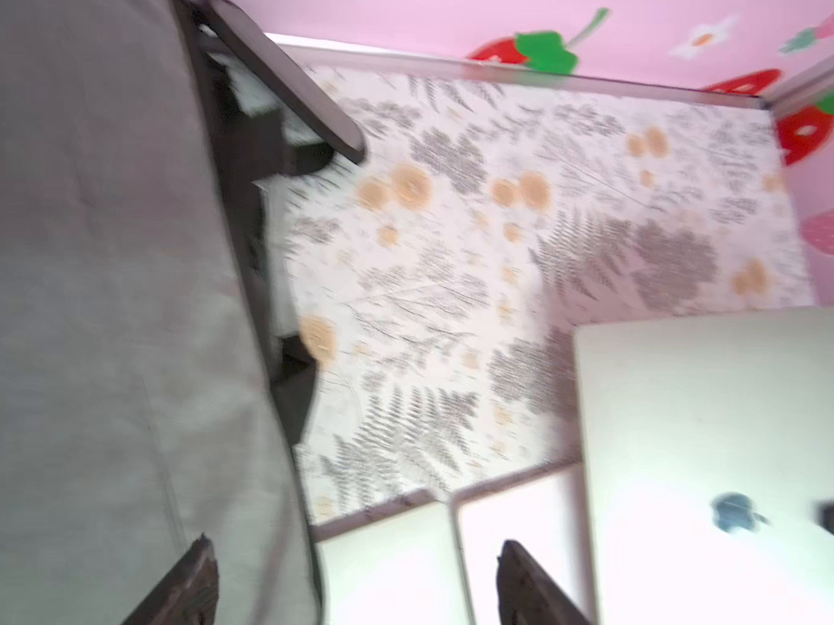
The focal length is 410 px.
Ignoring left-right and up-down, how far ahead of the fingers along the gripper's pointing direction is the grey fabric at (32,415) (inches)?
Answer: About 3.3in.
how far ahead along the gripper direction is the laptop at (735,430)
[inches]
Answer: About 7.4in.
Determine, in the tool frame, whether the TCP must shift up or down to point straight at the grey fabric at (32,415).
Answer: Down.
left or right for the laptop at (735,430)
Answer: Right.
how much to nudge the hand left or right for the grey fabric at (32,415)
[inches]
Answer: 6.0in left.
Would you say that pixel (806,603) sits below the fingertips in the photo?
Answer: Yes.
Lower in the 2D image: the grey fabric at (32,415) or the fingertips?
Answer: The fingertips.
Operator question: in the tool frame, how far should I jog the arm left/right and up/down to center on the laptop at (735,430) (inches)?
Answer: 11.6in right, 5.3in down.
